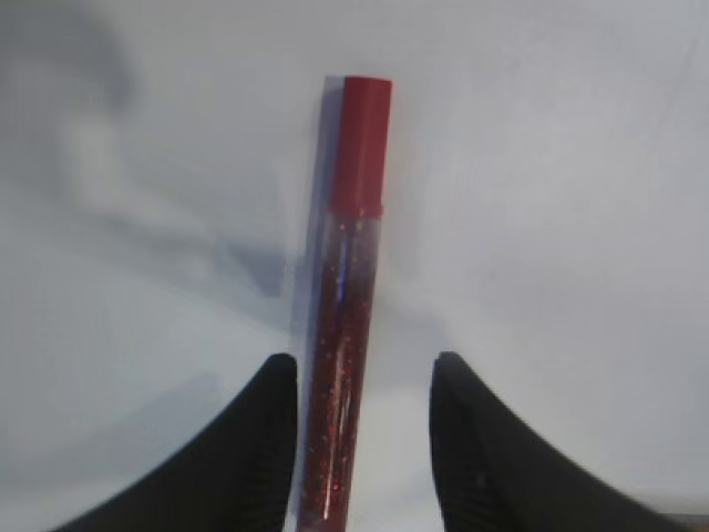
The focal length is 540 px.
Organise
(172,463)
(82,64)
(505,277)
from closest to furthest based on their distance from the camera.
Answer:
(172,463) < (82,64) < (505,277)

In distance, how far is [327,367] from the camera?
137mm

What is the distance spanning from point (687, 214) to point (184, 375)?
0.455 ft

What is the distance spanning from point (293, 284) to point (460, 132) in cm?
5.7

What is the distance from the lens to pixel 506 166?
13.8 cm

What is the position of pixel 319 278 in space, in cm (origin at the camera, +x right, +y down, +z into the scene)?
(-0.9, 0.8, 13.9)

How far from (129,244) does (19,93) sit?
1.61 inches

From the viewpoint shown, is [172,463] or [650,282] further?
[650,282]

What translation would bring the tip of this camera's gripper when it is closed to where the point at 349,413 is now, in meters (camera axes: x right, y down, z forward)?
(-0.004, 0.011, 0.019)

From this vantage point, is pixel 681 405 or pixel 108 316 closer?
pixel 108 316

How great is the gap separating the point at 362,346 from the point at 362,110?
0.06 meters

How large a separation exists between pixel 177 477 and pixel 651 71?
13.7cm

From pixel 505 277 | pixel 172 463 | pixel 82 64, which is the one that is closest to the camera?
pixel 172 463

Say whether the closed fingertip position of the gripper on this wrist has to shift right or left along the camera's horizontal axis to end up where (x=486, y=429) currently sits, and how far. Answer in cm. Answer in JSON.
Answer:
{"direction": "right", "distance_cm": 1.9}

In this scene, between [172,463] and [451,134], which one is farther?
[451,134]

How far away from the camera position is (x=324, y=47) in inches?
5.04

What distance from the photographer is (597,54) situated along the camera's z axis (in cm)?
13.4

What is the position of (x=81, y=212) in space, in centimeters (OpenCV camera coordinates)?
(-6.5, -0.8, 13.1)

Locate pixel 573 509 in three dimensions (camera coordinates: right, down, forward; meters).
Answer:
(0.026, 0.031, 0.065)

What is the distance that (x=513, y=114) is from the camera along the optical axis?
0.14m

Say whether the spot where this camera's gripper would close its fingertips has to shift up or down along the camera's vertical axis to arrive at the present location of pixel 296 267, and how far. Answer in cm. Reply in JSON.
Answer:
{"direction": "up", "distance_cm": 2.7}

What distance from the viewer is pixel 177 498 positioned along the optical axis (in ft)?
0.22

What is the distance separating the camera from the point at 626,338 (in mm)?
152

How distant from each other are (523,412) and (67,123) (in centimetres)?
13.9

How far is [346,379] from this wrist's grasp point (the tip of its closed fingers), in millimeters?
18

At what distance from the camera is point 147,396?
14.3 cm

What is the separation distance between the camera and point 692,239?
0.15m
